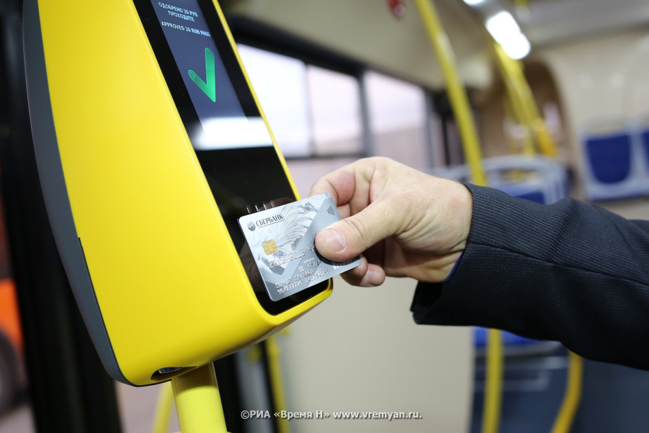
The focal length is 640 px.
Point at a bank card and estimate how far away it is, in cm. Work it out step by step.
Position in the image: (292, 244)
Edge pixels: (279, 299), (304, 199)
Span in pixels = √((304 - 279)² + (299 - 199)²) = 103 px
Real span ≈ 6.3 cm
Depth = focal length · real span / span in pixels = 640 · 6.3 / 103 = 39.1 cm
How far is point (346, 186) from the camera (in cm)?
48.9
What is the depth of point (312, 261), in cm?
39.8
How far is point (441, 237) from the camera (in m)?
0.47
